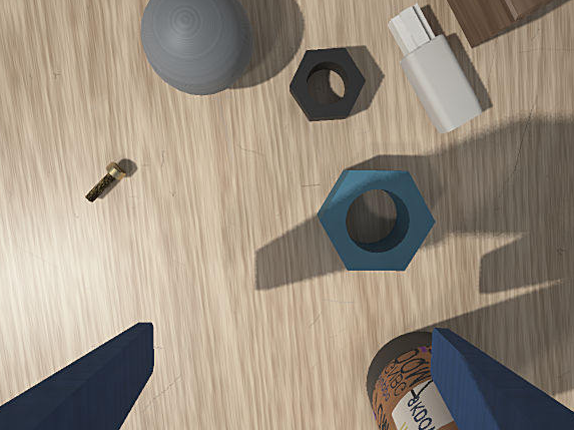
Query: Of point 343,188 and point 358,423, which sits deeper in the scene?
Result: point 358,423
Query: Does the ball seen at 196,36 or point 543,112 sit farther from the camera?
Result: point 543,112
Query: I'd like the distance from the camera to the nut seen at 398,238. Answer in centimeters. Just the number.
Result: 16.5
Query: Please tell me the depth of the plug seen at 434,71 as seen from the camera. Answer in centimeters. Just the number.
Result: 15.7
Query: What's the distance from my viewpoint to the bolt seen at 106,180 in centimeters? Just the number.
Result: 17.3
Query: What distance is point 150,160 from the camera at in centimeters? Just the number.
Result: 17.7
